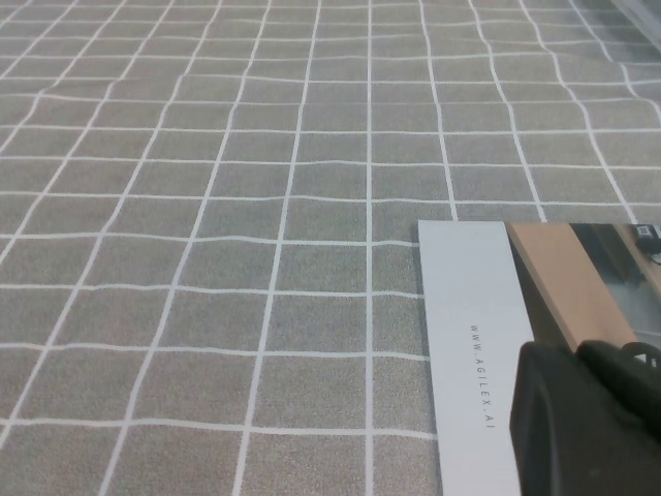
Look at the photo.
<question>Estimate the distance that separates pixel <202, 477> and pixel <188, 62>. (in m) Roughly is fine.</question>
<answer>0.39 m.</answer>
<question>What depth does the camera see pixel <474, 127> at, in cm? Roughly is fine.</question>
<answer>43 cm.</answer>
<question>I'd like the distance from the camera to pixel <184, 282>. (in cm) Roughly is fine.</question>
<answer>33 cm.</answer>
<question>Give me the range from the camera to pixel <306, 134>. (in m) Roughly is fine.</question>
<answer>0.44 m.</answer>
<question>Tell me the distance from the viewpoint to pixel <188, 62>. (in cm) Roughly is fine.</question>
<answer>54 cm.</answer>
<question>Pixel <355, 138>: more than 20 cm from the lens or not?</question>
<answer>Yes.</answer>
